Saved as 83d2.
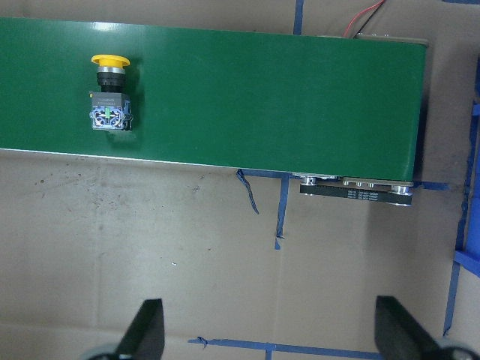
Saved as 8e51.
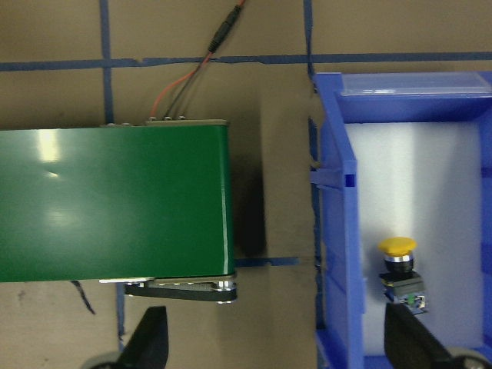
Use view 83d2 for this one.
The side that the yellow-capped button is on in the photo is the left.
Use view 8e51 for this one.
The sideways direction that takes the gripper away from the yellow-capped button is left.
